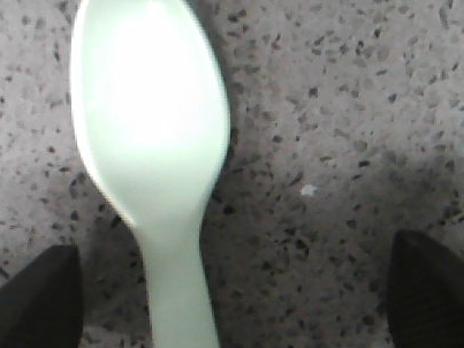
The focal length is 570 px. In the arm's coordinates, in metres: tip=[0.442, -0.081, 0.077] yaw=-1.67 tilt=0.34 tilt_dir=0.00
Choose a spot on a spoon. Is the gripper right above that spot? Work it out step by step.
Spoon: at (147, 92)
Going straight down, the gripper lands at: (235, 265)
Offset right in the picture ≈ -0.018 m
Offset up in the picture ≈ 0.038 m
Picture right, in the arm's axes = (cos(yaw), sin(yaw)) = (cos(-1.67), sin(-1.67)) = (-0.099, -0.995)
Picture up, in the arm's axes = (-sin(yaw), cos(yaw)) = (0.995, -0.099)
Move = offset right · picture right + offset up · picture up = -0.018 · (-0.099, -0.995) + 0.038 · (0.995, -0.099) = (0.040, 0.014) m
Goal = tip + move = (0.442, -0.081) + (0.040, 0.014) = (0.482, -0.067) m
Length of the move = √(0.040² + 0.014²) = 0.042 m
Lined up (within 0.02 m)? 0.042 ≥ 0.02, so no
